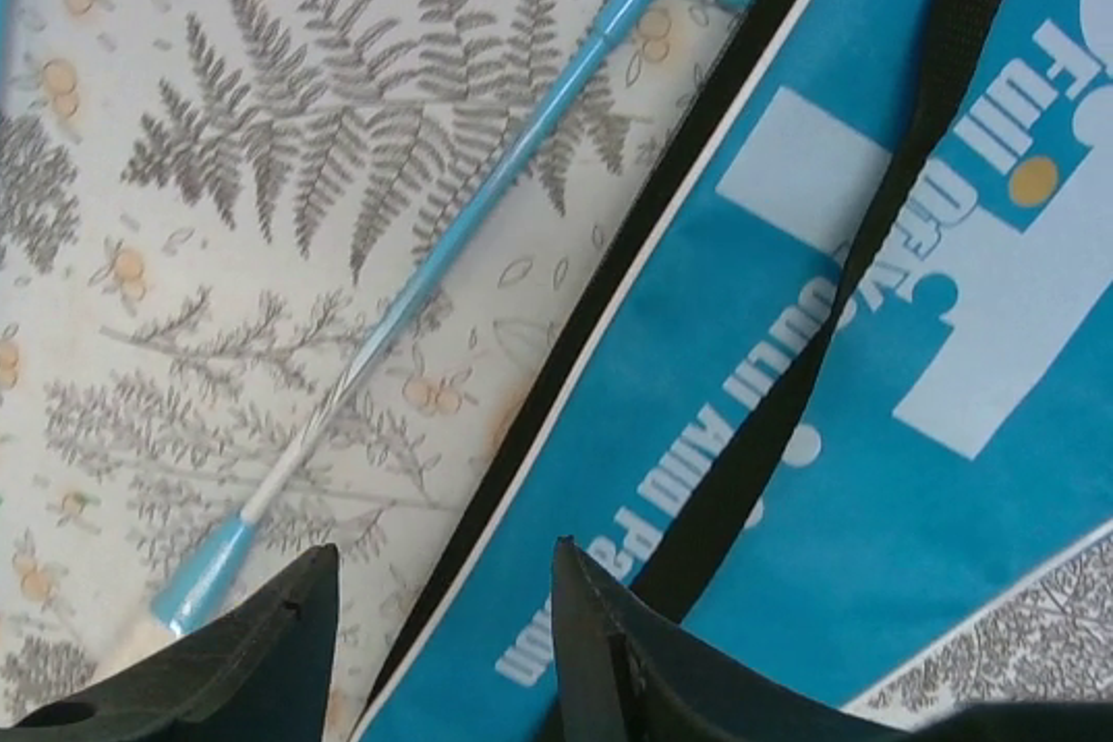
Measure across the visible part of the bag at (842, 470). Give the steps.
Actual span ≈ 14.8 cm
Edges: (574, 318), (1026, 575)
Span in pixels = √((1026 − 574)² + (575 − 318)²) = 520 px
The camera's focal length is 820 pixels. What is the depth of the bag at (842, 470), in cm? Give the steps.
Distance from the camera = focal length × actual span ÷ span in pixels = 820 × 14.8 ÷ 520 = 23.3 cm
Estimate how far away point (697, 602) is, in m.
0.246
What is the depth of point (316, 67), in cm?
23.8
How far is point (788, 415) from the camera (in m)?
0.226
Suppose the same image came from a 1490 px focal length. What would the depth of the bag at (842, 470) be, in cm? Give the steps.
Distance from the camera = focal length × actual span ÷ span in pixels = 1490 × 14.8 ÷ 520 = 42.4 cm
